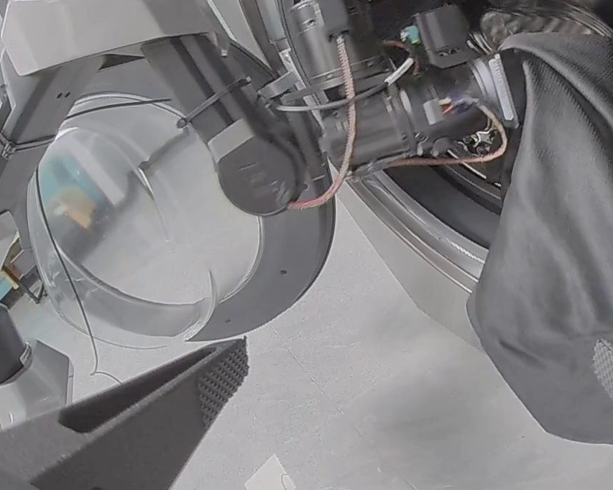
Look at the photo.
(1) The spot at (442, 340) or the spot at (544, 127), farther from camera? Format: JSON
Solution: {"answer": "spot at (442, 340)"}
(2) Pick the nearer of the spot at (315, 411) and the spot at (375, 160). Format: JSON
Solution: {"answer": "spot at (375, 160)"}
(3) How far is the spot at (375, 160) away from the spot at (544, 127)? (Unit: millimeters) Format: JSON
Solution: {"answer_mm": 109}
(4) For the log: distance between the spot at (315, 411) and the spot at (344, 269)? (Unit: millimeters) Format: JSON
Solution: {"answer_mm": 345}
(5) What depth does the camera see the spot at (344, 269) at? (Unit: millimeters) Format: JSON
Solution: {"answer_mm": 911}
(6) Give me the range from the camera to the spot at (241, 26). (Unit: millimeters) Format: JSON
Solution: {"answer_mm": 352}
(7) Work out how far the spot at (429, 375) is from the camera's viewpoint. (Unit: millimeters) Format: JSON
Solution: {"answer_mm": 592}
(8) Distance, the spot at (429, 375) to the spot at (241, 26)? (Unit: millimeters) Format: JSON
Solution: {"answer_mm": 570}
